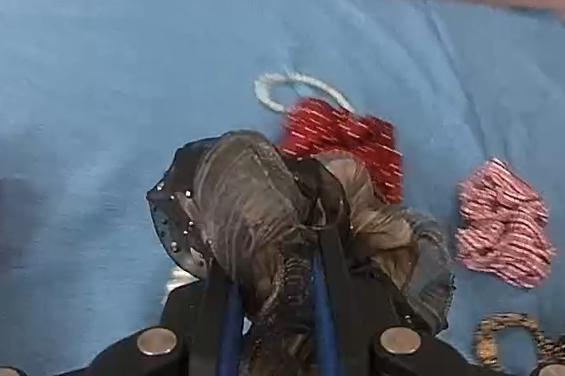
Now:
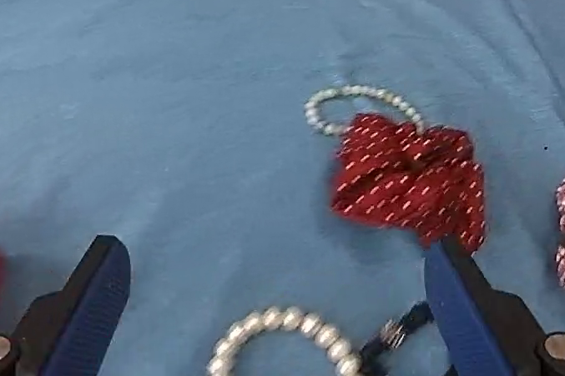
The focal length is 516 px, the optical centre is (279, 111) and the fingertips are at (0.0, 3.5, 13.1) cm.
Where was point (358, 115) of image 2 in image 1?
[301, 98]
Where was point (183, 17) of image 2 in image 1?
out of view
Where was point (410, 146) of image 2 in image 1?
[345, 127]
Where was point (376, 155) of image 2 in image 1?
[317, 130]
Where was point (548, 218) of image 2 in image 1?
[451, 204]
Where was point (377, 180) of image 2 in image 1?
[317, 151]
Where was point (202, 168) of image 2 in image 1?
[165, 125]
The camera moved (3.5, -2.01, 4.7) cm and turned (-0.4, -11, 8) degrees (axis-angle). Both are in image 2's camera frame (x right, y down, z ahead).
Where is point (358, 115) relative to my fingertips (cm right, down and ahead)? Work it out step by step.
Same point in image 1: (301, 98)
Lens distortion: small
Corrected for the turn = (301, 98) rotated by (0.4, 11, -8) degrees = (400, 84)
Disparity in x = 400 - 358 = 42 px
Pixels from centre = 400 - 279 = 121 px
Depth = (focal length * move right - pixels from centre * move ahead) / disparity = (516 * 3.5 - 121 * 4.7) / 42 = (1806 - 568.7) / 42 = 1237.3 / 42 = 29.5 cm
Right of the camera = (x - centre x) * depth / focal length = (358 - 279) * 29.5 / 516 = 4.5 cm
Down from the camera = (y - centre y) * depth / focal length = (115 - 111) * 29.5 / 516 = 0.2 cm
Offset = (right, down, depth) - fingertips = (4.5, 0.2, 29.5) - (0.0, 3.5, 13.1) = (4.5, -3.3, 16.4) cm
Between the fingers? no
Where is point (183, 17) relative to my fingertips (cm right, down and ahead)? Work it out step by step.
Same point in image 1: out of view, so can't triangulate
Estimated depth ≈ 36.7 cm
Right of the camera ≈ -7.0 cm
Down from the camera ≈ -6.9 cm
Offset = (right, down, depth) - fingertips = (-7.0, -6.9, 36.7) - (0.0, 3.5, 13.1) = (-7.0, -10.4, 23.6) cm
Between the fingers? no
